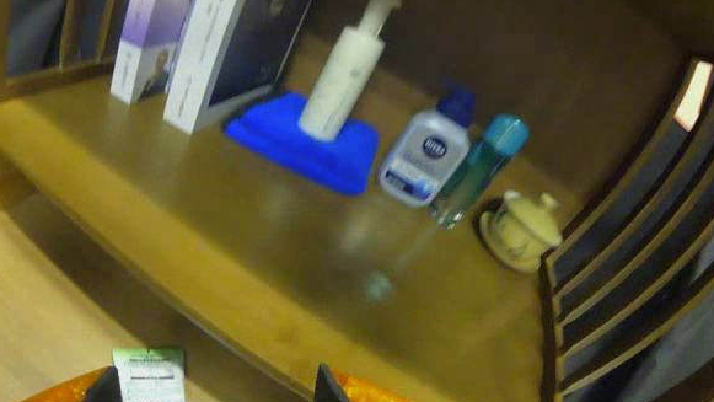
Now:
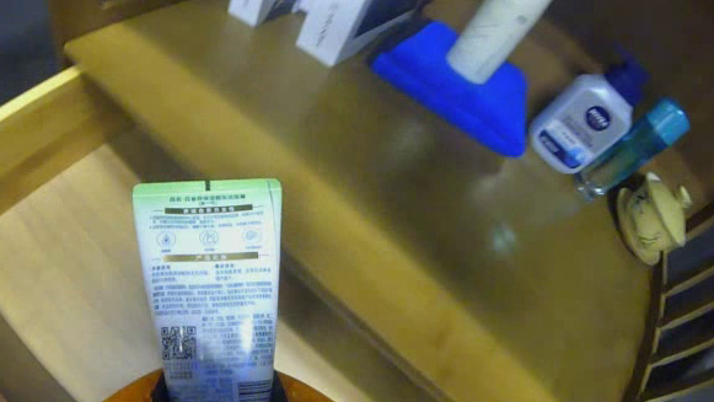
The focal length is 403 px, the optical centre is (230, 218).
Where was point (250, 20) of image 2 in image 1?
[126, 99]
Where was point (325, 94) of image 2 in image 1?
[186, 157]
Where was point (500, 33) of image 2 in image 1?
[338, 90]
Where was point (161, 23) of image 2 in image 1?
[53, 100]
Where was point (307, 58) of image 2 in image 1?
[171, 128]
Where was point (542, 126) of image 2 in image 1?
[387, 166]
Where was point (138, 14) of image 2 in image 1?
[35, 92]
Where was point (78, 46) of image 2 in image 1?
out of view
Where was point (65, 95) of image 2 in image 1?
out of view
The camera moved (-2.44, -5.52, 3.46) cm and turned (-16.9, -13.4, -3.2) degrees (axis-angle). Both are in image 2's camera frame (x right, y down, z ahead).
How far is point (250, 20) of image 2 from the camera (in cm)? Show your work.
Same point in image 1: (126, 99)
Lens distortion: too large to triangulate
Depth ~ 28.5 cm
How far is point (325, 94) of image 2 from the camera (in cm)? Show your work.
Same point in image 1: (186, 157)
Lens distortion: too large to triangulate
Depth ~ 26.1 cm
